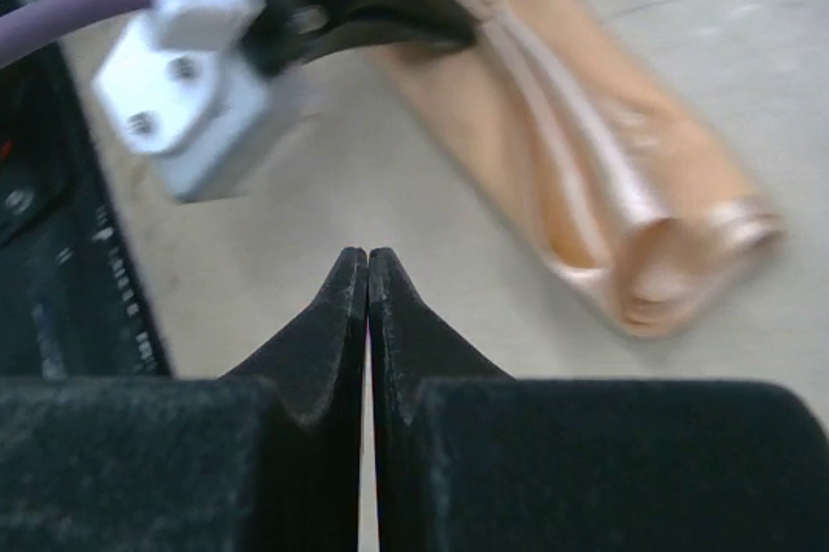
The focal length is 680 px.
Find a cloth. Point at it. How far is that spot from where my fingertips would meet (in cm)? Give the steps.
Where the fingertips would meet: pixel (368, 260), depth ≈ 15.0 cm
Cloth: pixel (615, 180), depth ≈ 21.2 cm
Ahead = object depth − fingertip depth = 21.2 − 15.0 = 6.2 cm
Right of the fingertips ≈ 7.8 cm
Down from the fingertips ≈ -1.9 cm
Distance = √(ahead² + right² + down²) = √(6.2² + 7.8² + (-1.9)²) = 10.1 cm
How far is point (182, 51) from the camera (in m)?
0.153
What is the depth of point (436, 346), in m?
0.089
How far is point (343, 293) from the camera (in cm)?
11.2
